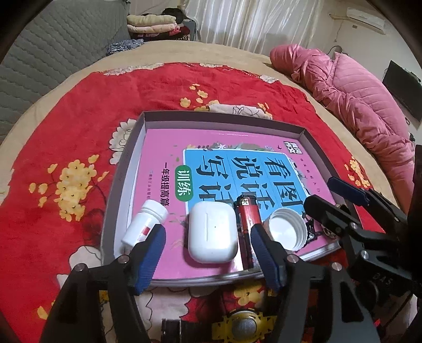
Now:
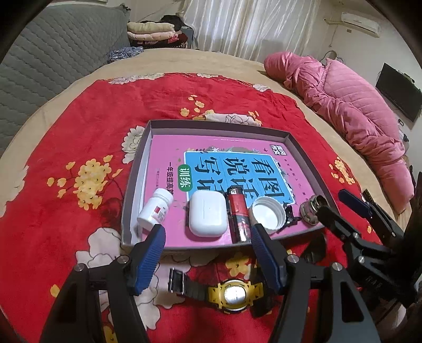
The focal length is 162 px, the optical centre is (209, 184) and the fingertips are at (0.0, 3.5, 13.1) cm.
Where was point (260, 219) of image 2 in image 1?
[277, 236]
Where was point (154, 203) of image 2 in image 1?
[142, 220]
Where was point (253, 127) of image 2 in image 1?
[264, 120]
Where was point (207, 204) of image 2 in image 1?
[212, 219]
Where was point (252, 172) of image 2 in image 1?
[266, 175]
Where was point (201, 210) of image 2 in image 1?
[204, 227]
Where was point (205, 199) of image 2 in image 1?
[209, 212]
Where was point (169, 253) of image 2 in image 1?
[163, 285]
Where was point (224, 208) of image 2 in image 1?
[233, 223]
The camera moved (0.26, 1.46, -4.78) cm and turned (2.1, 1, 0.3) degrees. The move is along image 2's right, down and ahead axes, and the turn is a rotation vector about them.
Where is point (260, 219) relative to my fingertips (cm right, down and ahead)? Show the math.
Match in image 1: (277, 236)
Lens distortion: too large to triangulate
Depth ≈ 19.6 cm
Right of the camera ≈ 6.5 cm
Down from the camera ≈ 4.4 cm
Offset = (right, down, depth) - fingertips = (6.5, 4.4, 19.6) - (0.0, 3.5, 13.1) = (6.5, 0.9, 6.5) cm
Between the fingers? no
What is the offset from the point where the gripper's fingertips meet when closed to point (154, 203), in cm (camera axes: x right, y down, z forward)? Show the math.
Match in image 1: (142, 220)
Lens distortion: too large to triangulate
Depth ≈ 16.9 cm
Right of the camera ≈ -6.0 cm
Down from the camera ≈ 2.0 cm
Offset = (right, down, depth) - fingertips = (-6.0, 2.0, 16.9) - (0.0, 3.5, 13.1) = (-6.0, -1.5, 3.8) cm
Between the fingers? no
